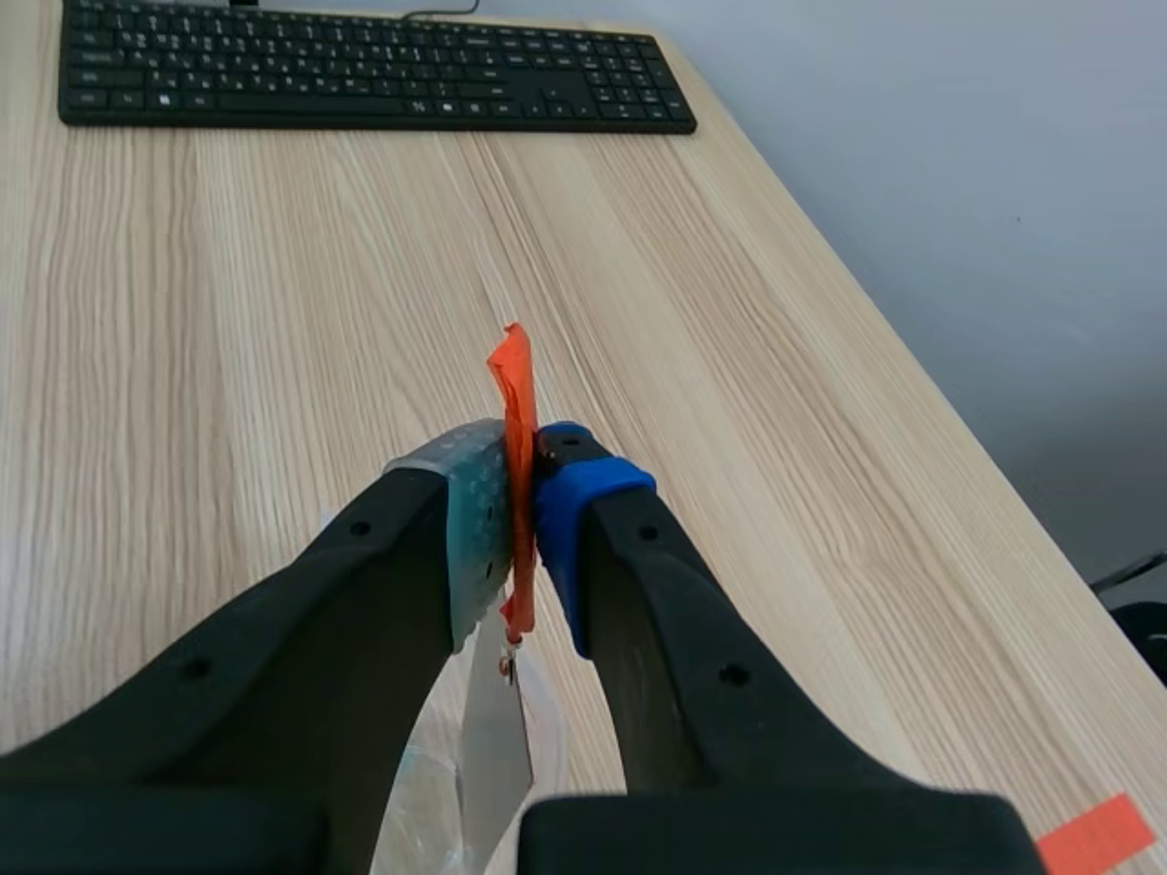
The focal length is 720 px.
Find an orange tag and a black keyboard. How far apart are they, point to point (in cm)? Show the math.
Orange tag: pixel (520, 445), depth ≈ 11.9 cm
Black keyboard: pixel (139, 62), depth ≈ 42.4 cm
Gap across the image ≈ 34.6 cm
Depth gap = 42.4 - 11.9 = 30.5 cm
Distance = √(gap across the image² + depth gap²) = √(34.6² + 30.5²) = 46.1 cm
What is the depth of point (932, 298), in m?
0.711
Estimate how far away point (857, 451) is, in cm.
39.3
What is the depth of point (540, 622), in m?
0.299
